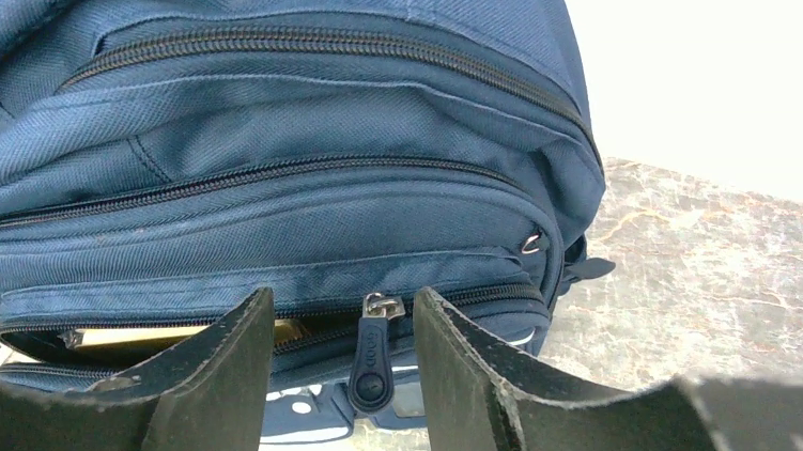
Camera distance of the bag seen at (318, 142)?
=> 5.5 inches.
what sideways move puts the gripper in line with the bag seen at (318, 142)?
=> 0.3 inches left.
